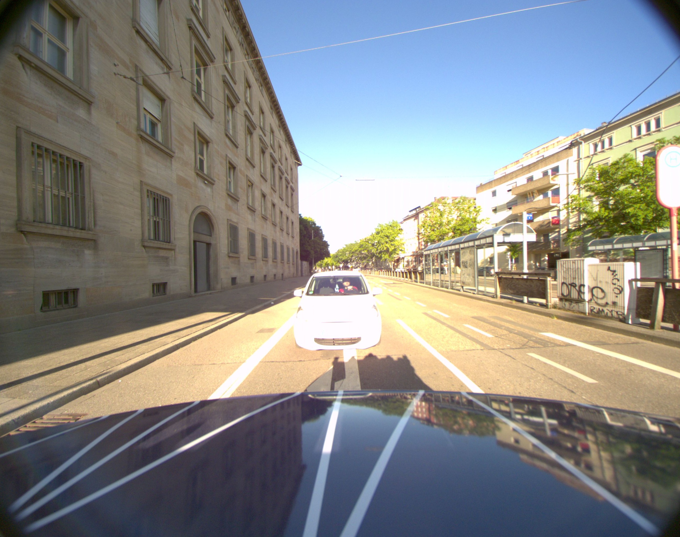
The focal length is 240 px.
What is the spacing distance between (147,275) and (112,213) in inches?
96.6

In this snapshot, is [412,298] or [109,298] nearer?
[109,298]

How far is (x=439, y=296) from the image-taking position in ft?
41.2

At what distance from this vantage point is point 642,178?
61.2 ft

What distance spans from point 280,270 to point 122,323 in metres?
21.6

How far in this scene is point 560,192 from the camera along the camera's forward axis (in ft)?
98.4

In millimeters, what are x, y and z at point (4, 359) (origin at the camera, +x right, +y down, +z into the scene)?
(-5978, 1571, 4235)

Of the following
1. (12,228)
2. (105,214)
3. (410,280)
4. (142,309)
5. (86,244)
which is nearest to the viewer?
(12,228)

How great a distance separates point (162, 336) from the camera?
231 inches

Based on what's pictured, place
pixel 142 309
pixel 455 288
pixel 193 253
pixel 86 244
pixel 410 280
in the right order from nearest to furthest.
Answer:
1. pixel 86 244
2. pixel 142 309
3. pixel 193 253
4. pixel 455 288
5. pixel 410 280

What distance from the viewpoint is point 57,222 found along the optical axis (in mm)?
6483

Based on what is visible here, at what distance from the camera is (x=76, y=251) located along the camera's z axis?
22.0ft

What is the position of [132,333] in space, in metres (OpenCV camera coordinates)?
(-5.26, 1.58, 6.01)

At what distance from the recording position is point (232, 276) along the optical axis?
52.5 ft

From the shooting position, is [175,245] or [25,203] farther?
[175,245]

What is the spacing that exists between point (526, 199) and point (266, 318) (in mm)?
40913

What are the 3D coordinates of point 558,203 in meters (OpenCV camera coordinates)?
(27.24, -8.52, 29.95)

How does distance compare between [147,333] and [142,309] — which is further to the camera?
[142,309]

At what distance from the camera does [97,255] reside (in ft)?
23.9

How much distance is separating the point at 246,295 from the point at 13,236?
9184 mm

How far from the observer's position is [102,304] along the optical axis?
7.40 meters

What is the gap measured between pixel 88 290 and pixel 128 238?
2.17 metres

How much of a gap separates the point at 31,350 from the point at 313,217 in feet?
195
